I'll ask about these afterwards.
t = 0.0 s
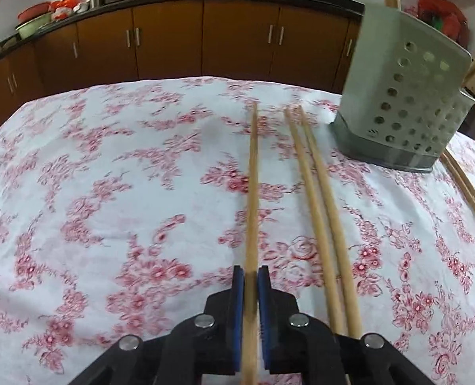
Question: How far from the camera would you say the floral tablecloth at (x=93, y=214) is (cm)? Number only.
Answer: 14.8

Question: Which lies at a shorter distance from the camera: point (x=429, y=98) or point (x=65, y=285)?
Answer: point (x=65, y=285)

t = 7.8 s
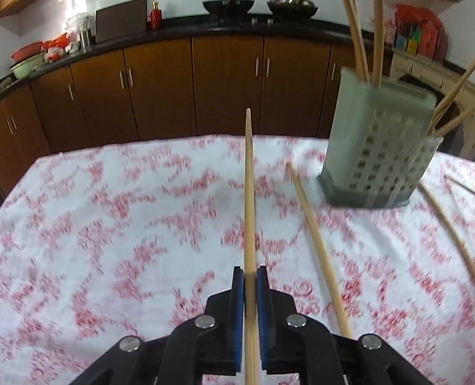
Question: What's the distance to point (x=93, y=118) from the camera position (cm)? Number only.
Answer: 130.4

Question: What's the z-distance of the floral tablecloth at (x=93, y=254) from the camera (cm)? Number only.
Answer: 20.9

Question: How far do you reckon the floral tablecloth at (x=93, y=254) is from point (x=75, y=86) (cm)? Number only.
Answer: 144.7

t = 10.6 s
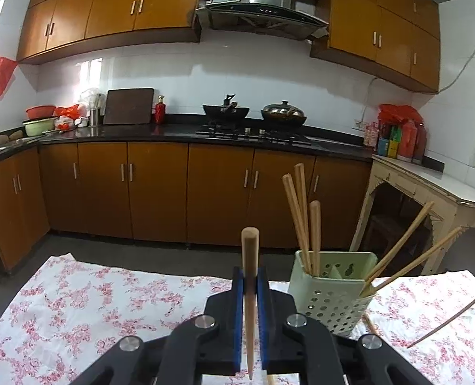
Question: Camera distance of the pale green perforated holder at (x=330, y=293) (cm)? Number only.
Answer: 27.6

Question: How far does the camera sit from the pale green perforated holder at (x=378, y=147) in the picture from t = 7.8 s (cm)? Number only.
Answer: 20.7

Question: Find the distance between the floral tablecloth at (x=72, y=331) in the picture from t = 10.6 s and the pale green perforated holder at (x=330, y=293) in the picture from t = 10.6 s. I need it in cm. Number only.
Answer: 39.1

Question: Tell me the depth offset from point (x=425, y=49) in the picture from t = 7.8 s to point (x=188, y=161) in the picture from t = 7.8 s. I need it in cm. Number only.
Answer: -83.6

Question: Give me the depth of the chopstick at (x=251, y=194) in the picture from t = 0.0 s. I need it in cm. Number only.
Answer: 16.5

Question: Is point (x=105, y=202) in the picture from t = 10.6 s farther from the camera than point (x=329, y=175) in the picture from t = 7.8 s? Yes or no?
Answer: Yes

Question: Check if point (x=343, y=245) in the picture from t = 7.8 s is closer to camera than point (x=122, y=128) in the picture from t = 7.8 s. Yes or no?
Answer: Yes

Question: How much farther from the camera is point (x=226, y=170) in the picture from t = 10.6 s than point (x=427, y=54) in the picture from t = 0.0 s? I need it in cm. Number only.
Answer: 130.0

